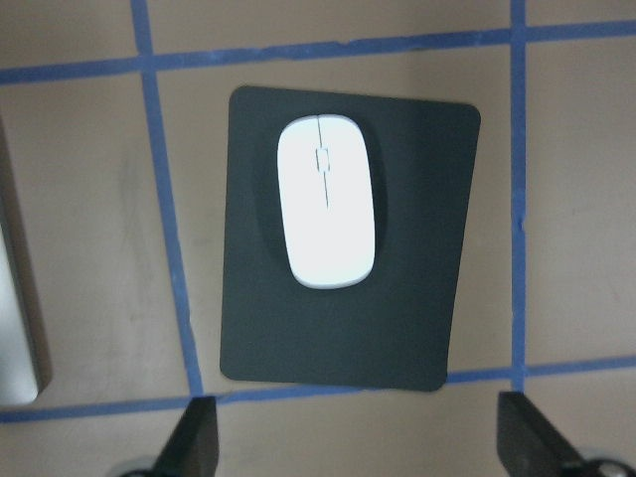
[request] If I want the fingers aimed exactly at the mouse, how do I shift them without going forward?
Options: 1 centimetre left, 8 centimetres up | 1 centimetre left, 8 centimetres down
[reply] 1 centimetre left, 8 centimetres up
[request] Still short of the mouse after the jaws advance 30 centimetres straight ahead?
Options: No | Yes
[reply] No
